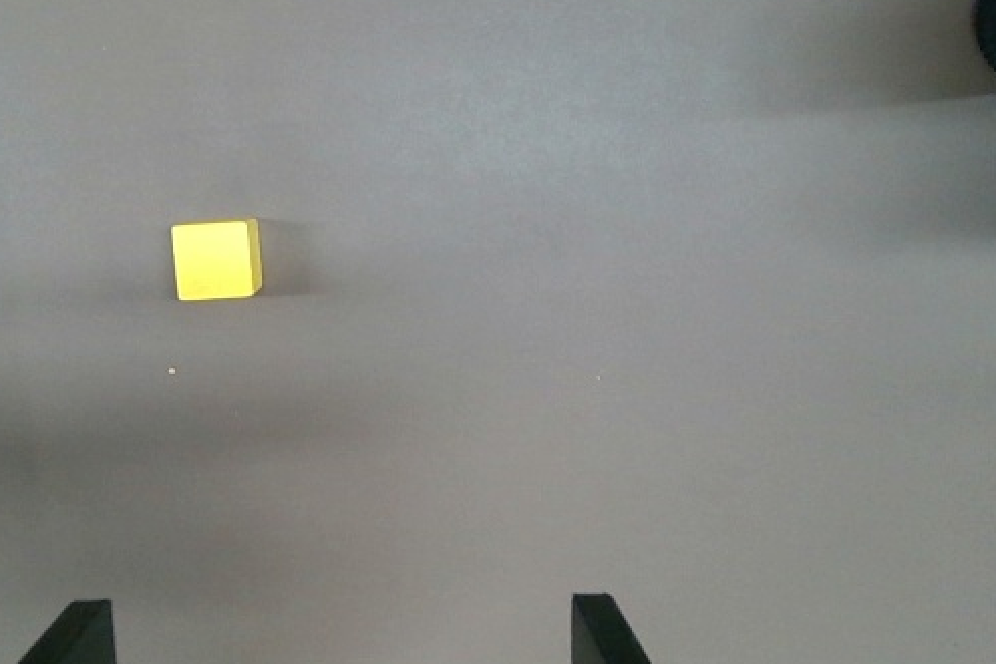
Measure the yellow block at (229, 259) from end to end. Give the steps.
Physical size ~ 5.3 cm
Opposite edges: (176, 264), (258, 257)
Size in pixels = sqrt((258 - 176)**2 + (264 - 257)**2) = 82 px
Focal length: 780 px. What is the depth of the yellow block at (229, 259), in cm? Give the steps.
Depth = focal length * physical size / size in pixels = 780 * 5.3 / 82 = 50.4 cm
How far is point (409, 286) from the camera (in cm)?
56.1
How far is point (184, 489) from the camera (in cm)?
59.1
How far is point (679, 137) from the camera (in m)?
0.540
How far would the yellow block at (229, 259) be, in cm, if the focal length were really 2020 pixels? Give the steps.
Depth = focal length * physical size / size in pixels = 2020 * 5.3 / 82 = 130.6 cm
